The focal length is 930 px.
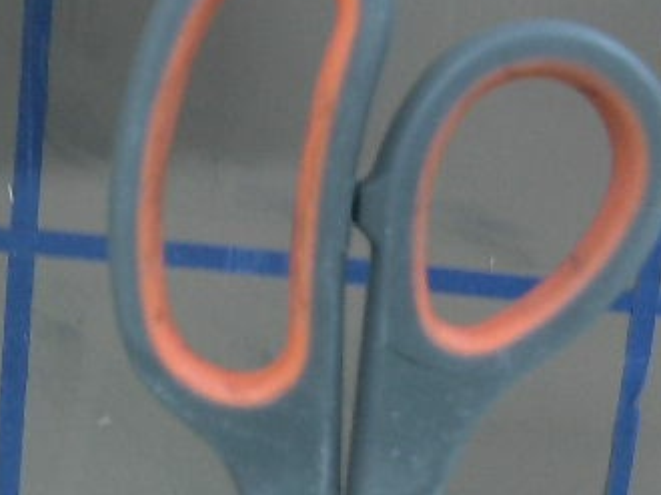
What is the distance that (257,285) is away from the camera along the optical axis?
0.35 metres

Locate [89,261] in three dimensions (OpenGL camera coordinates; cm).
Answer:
(-9.0, -0.5, -34.3)

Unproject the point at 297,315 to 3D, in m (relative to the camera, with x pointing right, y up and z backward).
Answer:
(-0.005, -0.009, -0.129)

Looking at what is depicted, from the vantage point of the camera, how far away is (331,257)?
0.13 m

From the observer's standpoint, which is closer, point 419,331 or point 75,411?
point 419,331

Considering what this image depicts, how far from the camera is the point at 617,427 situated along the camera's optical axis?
14.82 inches

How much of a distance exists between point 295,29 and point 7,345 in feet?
0.53

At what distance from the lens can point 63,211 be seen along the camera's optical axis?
34.0 cm

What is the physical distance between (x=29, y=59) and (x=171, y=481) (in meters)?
0.17

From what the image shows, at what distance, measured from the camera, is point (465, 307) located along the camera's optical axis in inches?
14.27

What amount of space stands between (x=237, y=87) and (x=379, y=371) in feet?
0.75

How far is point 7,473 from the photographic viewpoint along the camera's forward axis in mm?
351

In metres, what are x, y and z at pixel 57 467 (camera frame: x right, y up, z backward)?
(-0.106, -0.085, -0.353)

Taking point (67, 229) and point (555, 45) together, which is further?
point (67, 229)

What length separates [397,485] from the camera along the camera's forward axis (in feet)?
0.44

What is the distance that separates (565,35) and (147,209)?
65mm

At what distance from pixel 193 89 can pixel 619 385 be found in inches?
7.92

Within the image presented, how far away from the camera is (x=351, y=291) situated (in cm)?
32.5

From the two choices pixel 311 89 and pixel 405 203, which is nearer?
pixel 405 203

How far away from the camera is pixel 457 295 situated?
361 millimetres

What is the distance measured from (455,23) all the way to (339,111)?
0.770 feet
